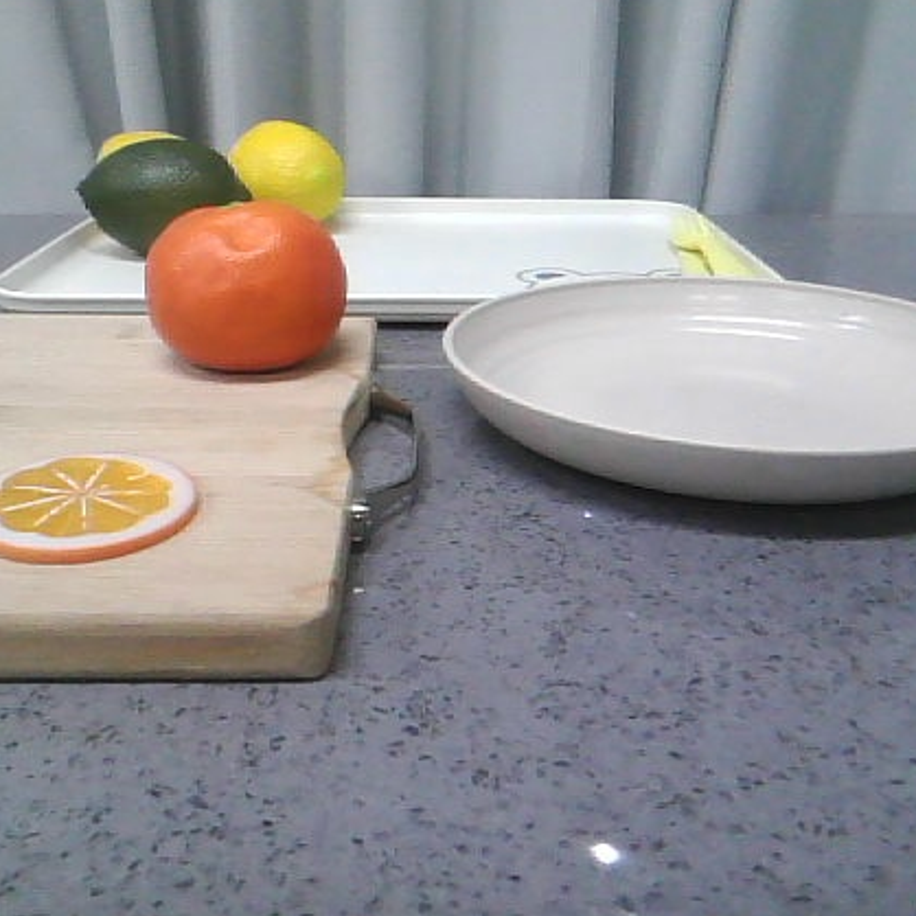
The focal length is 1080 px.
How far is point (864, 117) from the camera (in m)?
0.799
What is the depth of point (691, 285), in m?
0.458
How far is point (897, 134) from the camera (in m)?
0.785
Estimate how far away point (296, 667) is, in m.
0.234
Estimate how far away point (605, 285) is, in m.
0.456
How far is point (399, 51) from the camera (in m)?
0.722
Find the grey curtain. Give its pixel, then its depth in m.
(739, 90), 0.733 m
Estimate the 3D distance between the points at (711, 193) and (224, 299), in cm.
50.7
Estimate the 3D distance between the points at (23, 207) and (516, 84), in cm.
35.3
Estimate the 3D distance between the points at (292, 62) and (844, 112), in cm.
41.1
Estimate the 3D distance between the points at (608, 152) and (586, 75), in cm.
7.5
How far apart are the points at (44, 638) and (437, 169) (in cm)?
66.4
